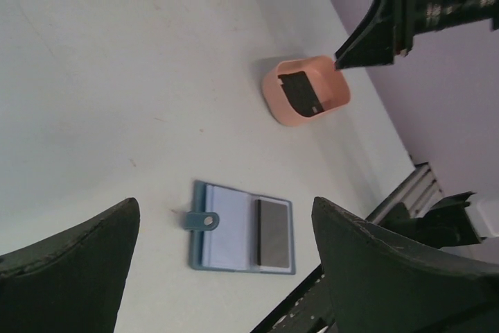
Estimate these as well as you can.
(1) Would the card holder near 245,246 make it through a 0.05 m-wide passage? Answer yes or no.
Solution: no
